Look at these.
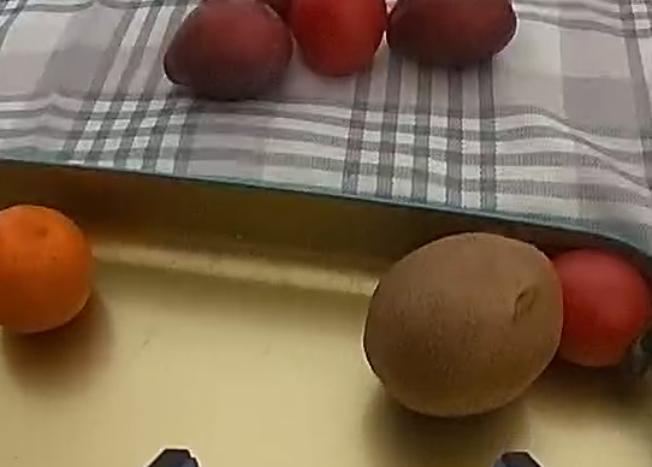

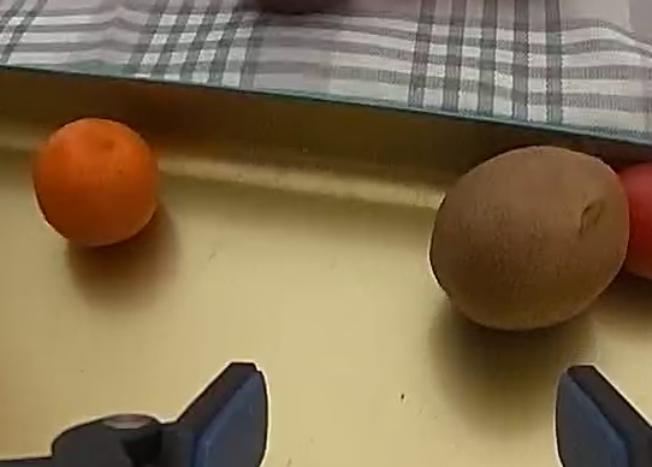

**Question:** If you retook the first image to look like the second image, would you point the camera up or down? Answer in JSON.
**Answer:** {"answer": "down"}

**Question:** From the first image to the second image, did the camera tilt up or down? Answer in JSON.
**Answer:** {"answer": "down"}

